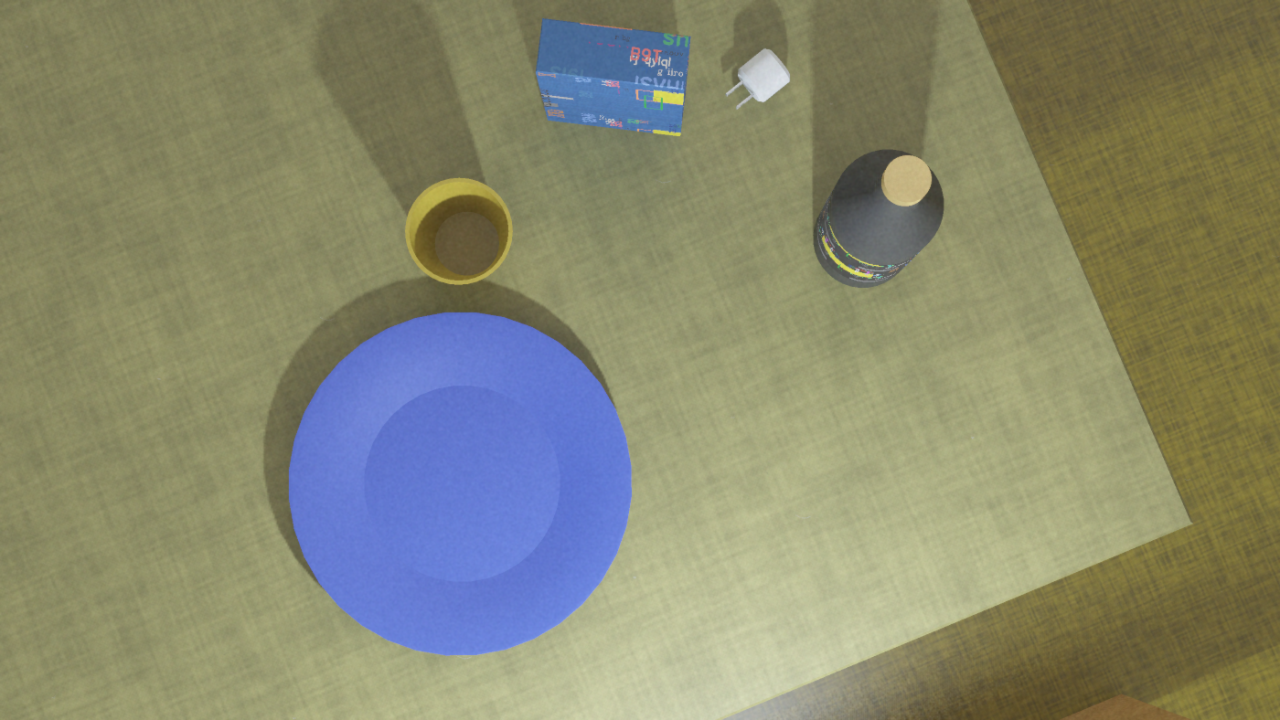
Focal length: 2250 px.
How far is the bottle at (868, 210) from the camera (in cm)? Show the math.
Physical size ≈ 7.3 cm
Endpoints: (838, 180), (914, 256)
Apparent size = √((914 - 838)² + (256 - 180)²) = 107 px
Distance from the camera = focal length · physical size / apparent size = 2250 · 7.3 / 107 = 153.5 cm
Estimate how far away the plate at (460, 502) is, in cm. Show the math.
Physical size ≈ 25.6 cm
Endpoints: (460, 312), (460, 654)
Apparent size = 654 - 312 = 342 px
Distance from the camera = focal length · physical size / apparent size = 2250 · 25.6 / 342 = 168.4 cm
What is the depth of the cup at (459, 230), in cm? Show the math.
Physical size ≈ 7.8 cm
Endpoints: (421, 269), (496, 194)
Apparent size = √((496 - 421)² + (269 - 194)²) = 106 px
Distance from the camera = focal length · physical size / apparent size = 2250 · 7.8 / 106 = 165.6 cm
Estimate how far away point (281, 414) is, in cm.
171.3
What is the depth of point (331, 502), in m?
1.70
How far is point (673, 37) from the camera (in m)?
1.54
